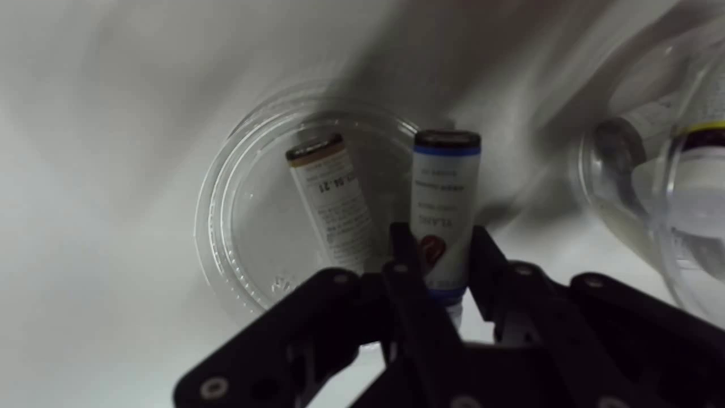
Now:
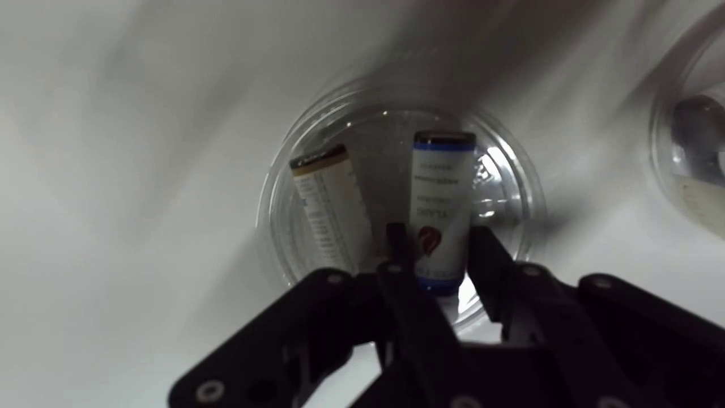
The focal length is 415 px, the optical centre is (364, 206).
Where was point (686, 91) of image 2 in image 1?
[610, 113]
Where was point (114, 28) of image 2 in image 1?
[53, 30]
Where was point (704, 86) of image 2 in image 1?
[623, 110]
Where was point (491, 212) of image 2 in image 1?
hidden
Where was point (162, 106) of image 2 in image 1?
[104, 110]
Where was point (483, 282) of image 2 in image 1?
on the gripper
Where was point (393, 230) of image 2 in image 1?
on the gripper
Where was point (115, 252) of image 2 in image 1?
[62, 250]
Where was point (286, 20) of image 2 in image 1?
[225, 29]
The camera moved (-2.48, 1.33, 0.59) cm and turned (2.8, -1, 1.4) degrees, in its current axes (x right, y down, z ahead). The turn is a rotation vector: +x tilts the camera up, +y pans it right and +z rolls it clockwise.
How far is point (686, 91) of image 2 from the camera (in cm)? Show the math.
Same point in image 1: (610, 113)
Lens distortion: small
Corrected for the turn = (610, 113) rotated by (-2.8, 1, -1.4) degrees = (615, 127)
Parallax in x = 615 − 686 = -71 px
Pixels from centre = 615 − 364 = 251 px
Depth = (focal length × move right − pixels from centre × move ahead) / parallax = (415 × (-2.48) − 251 × 0.59) / (-71) = (-1029.2 − 148.09) / (-71) = -1177.29 / (-71) = 16.6 cm
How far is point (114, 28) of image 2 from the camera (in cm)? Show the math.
Same point in image 1: (53, 30)
Lens distortion: small
Corrected for the turn = (53, 30) rotated by (-2.8, 1, -1.4) degrees = (66, 63)
Parallax in x = 66 − 114 = -48 px
Pixels from centre = 66 − 364 = -298 px
Depth = (focal length × move right − pixels from centre × move ahead) / parallax = (415 × (-2.48) − (-298) × 0.59) / (-48) = (-1029.2 − (-175.82)) / (-48) = -853.38 / (-48) = 17.8 cm
